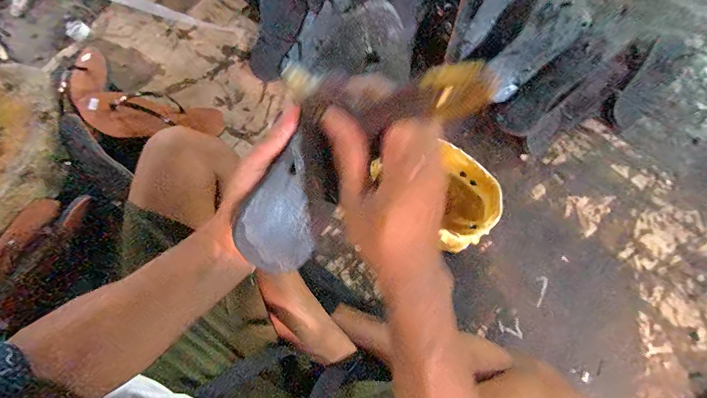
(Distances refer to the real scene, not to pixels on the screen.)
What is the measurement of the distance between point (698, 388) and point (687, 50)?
0.637 m

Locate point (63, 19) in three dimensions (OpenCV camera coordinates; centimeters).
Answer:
(-64.1, -39.6, 78.0)

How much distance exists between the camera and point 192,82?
72.5 cm

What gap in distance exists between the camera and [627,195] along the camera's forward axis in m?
0.624

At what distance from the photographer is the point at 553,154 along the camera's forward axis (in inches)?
25.34

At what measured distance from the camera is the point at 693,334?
0.554 m

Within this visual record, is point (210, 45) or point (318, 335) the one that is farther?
point (210, 45)

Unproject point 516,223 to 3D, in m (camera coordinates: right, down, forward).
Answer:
(0.281, 0.043, 0.608)

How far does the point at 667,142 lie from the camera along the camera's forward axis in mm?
660

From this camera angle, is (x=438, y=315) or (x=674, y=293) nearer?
(x=438, y=315)

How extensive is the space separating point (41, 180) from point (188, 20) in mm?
425

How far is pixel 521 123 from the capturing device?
2.014 feet

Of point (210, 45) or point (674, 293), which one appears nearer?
point (674, 293)

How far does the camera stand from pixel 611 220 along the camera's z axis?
0.607 meters

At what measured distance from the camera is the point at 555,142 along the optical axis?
0.649 m

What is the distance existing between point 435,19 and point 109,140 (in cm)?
62.6

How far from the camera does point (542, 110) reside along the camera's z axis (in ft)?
1.996

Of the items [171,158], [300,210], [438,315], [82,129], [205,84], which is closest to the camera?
[438,315]

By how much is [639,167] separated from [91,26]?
1144 mm

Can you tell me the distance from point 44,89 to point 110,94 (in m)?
0.144

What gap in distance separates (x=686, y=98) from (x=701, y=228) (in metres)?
0.266

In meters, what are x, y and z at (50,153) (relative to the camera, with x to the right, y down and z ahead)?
(-0.514, -0.076, 0.597)

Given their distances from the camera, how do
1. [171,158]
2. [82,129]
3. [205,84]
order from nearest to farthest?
[171,158] < [82,129] < [205,84]
